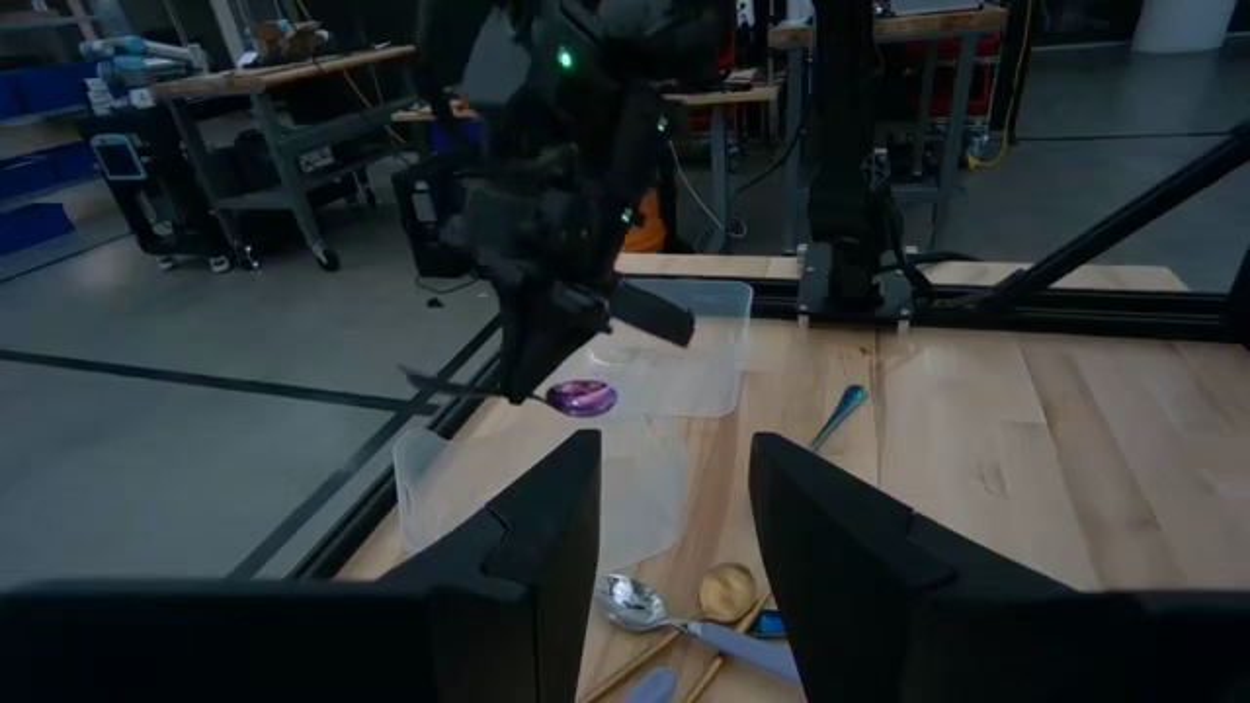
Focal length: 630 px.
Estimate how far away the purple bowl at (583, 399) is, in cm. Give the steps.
Actual size ≈ 5.4 cm
Opposite edges: (543, 398), (616, 398)
Size in the image = 616 − 543 = 73 px
Distance = focal length × actual size ÷ size in the image = 630 × 5.4 ÷ 73 = 46.6 cm
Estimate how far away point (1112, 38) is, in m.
5.35
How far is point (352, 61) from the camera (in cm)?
347.4
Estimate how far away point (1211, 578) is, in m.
0.40
